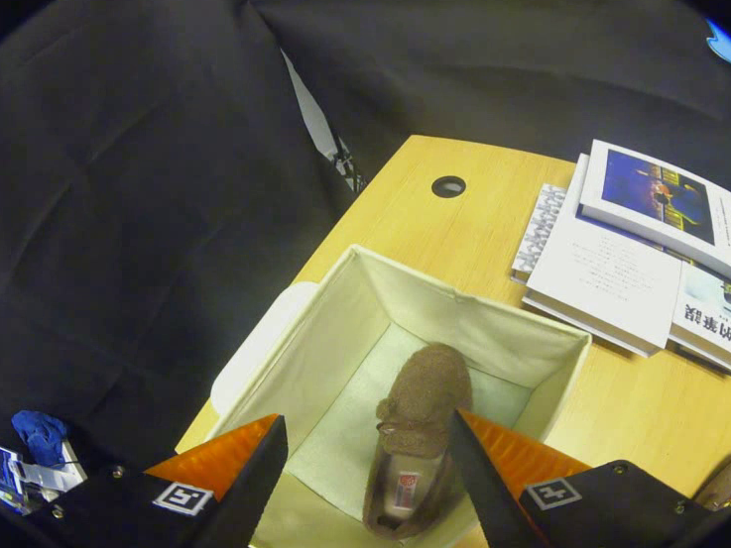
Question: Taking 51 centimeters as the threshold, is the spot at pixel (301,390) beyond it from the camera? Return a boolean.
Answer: False

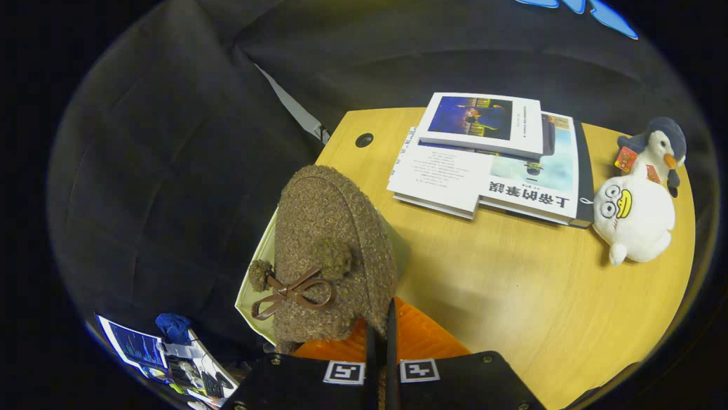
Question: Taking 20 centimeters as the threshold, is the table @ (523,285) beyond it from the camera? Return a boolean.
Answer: True

